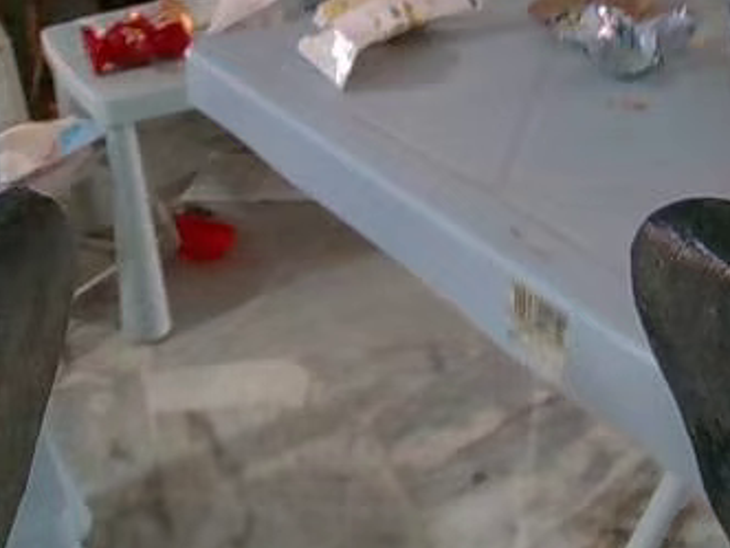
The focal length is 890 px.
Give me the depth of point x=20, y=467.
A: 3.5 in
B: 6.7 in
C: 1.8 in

A

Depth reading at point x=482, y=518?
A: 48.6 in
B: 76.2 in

A

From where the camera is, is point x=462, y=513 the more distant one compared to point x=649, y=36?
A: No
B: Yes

B

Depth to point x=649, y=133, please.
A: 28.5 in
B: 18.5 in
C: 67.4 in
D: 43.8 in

B

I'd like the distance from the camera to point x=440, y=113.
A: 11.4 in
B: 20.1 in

B

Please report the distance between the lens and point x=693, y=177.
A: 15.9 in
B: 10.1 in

A

